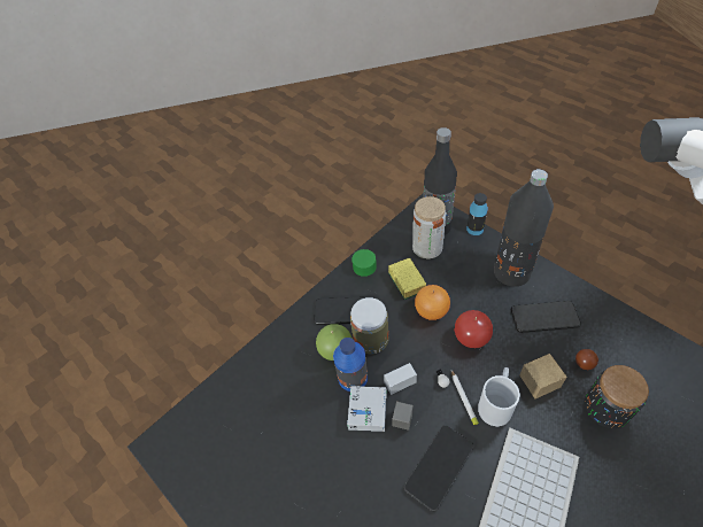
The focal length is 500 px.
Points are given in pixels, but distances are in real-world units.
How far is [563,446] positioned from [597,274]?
1576 millimetres

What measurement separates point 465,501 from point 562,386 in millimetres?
306

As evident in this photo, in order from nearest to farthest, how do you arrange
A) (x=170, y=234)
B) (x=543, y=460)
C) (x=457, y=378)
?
(x=543, y=460)
(x=457, y=378)
(x=170, y=234)

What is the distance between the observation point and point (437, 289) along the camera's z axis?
1.09m

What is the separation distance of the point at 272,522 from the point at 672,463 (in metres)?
0.73

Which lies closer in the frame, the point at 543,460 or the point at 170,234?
the point at 543,460

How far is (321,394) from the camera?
1044mm

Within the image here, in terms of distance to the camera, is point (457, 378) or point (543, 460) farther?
point (457, 378)

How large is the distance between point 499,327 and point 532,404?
0.596ft

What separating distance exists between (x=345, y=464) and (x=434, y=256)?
0.53 m

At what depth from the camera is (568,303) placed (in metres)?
1.12

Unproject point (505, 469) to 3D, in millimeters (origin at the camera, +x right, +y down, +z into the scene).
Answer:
(281, 373, 907)

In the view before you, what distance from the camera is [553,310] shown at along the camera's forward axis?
1.11m

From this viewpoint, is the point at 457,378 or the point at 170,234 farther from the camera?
the point at 170,234

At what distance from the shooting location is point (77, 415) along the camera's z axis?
2083 mm

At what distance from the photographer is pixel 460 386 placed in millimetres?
1018

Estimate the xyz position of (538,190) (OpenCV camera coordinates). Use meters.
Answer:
(0.365, -0.143, 0.961)

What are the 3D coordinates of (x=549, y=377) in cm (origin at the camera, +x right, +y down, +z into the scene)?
(38.9, 22.3, 97.2)

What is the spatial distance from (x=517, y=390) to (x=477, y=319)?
17.0 centimetres

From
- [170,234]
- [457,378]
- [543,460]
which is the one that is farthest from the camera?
[170,234]

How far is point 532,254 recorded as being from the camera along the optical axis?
3.537 ft

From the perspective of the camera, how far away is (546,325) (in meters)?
1.09

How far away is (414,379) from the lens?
102.4 centimetres
